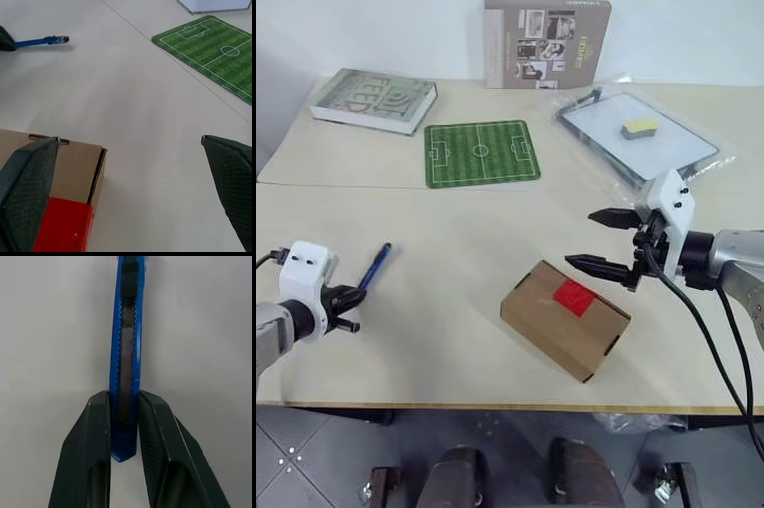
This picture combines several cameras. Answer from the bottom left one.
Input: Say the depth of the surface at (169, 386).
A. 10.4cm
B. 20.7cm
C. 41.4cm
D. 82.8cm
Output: A
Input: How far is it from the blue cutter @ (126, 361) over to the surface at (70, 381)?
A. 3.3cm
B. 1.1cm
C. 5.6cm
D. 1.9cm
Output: A
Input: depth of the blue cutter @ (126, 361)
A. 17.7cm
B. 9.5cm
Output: B
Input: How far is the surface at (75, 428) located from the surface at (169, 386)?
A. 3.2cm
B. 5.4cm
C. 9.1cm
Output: B
